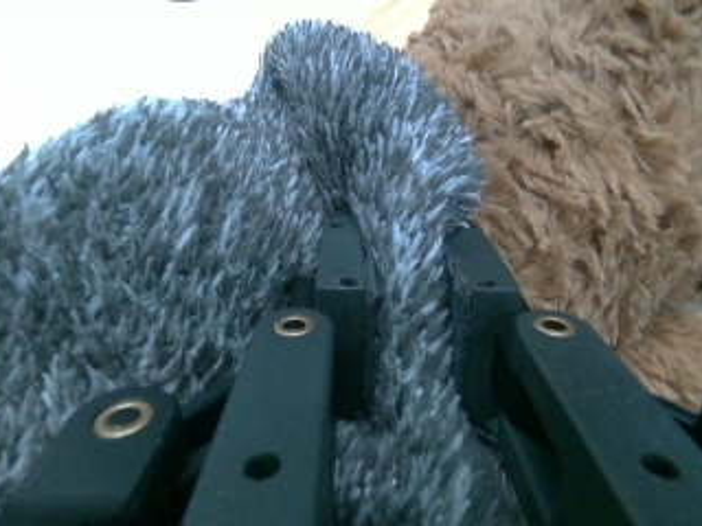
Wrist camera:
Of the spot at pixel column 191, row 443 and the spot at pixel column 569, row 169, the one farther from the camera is the spot at pixel column 569, row 169.
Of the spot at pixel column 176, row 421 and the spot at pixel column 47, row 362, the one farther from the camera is the spot at pixel column 47, row 362.
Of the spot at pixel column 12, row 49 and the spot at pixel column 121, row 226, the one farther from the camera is the spot at pixel column 12, row 49.
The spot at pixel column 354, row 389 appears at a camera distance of 8.6cm.
